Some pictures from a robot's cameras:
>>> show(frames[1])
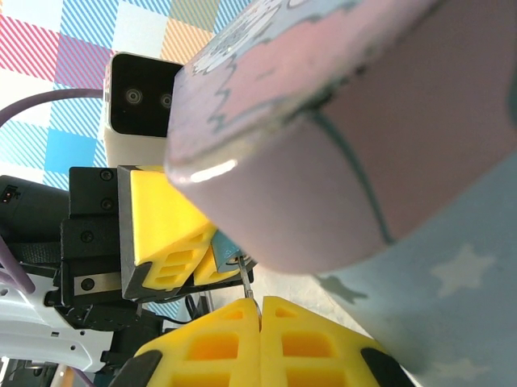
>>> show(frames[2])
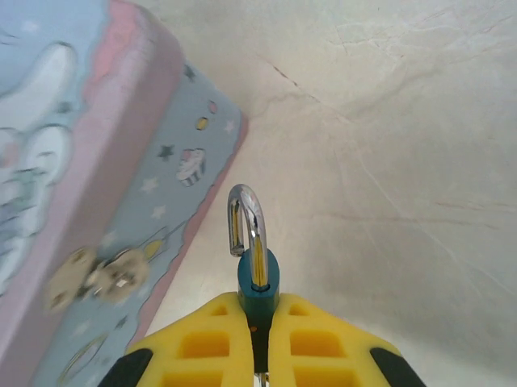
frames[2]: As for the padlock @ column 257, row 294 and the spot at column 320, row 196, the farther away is the spot at column 320, row 196.
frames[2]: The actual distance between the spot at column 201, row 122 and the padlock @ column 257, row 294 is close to 7cm.
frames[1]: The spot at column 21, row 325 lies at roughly 35cm from the camera.
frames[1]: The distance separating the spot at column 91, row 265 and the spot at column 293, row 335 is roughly 13cm.
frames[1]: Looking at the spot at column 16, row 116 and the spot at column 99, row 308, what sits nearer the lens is the spot at column 99, row 308.
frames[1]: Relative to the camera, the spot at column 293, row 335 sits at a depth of 7cm.
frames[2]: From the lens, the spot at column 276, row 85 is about 16cm away.
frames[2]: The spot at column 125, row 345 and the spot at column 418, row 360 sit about 13cm from each other.
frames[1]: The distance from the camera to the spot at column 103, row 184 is 16cm.
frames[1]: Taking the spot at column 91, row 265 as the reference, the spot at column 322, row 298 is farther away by 7cm.
